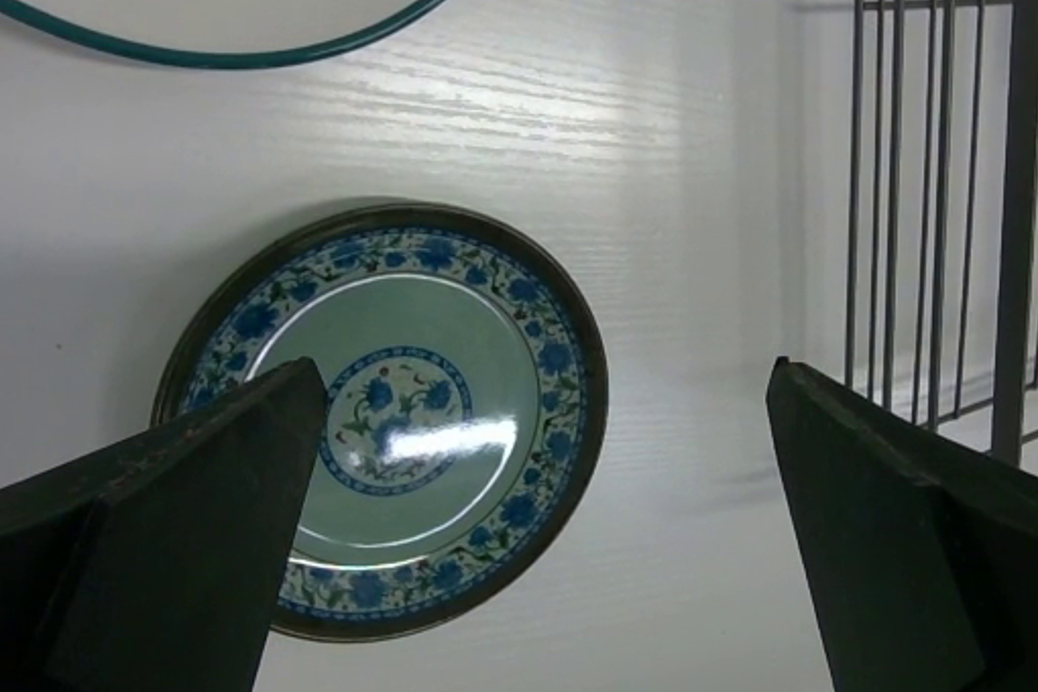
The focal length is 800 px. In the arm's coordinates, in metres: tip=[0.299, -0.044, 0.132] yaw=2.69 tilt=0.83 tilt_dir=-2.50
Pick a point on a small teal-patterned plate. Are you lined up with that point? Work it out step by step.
Small teal-patterned plate: pixel (454, 340)
Going straight down, the gripper lands at: (382, 284)
Error right in the image ≈ 0.025 m
Error up in the image ≈ -0.022 m
Image right, in the arm's axes = (cos(yaw), sin(yaw)) = (cos(2.69), sin(2.69)) = (-0.900, 0.436)
Image up, in the arm's axes = (-sin(yaw), cos(yaw)) = (-0.436, -0.900)
Move = error right · image right + error up · image up = 0.025 · (-0.900, 0.436) + (-0.022) · (-0.436, -0.900) = (-0.013, 0.031) m
New position = tip + move = (0.299, -0.044) + (-0.013, 0.031) = (0.286, -0.013) m
Distance to move = √((-0.013)² + 0.031²) = 0.034 m
Lined up (within 0.02 m)? 0.034 ≥ 0.02, so no
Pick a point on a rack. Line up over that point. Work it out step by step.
Rack: pixel (973, 13)
Going straight down, the gripper lands at: (382, 284)
Error right in the image ≈ 0.271 m
Error up in the image ≈ 0.105 m
Image right, in the arm's axes = (cos(yaw), sin(yaw)) = (cos(2.69), sin(2.69)) = (-0.900, 0.436)
Image up, in the arm's axes = (-sin(yaw), cos(yaw)) = (-0.436, -0.900)
Move = error right · image right + error up · image up = 0.271 · (-0.900, 0.436) + 0.105 · (-0.436, -0.900) = (-0.290, 0.024) m
New position = tip + move = (0.299, -0.044) + (-0.290, 0.024) = (0.009, -0.020) m
Distance to move = √((-0.290)² + 0.024²) = 0.291 m
Lined up already (within 0.02 m)? 0.291 ≥ 0.02, so no
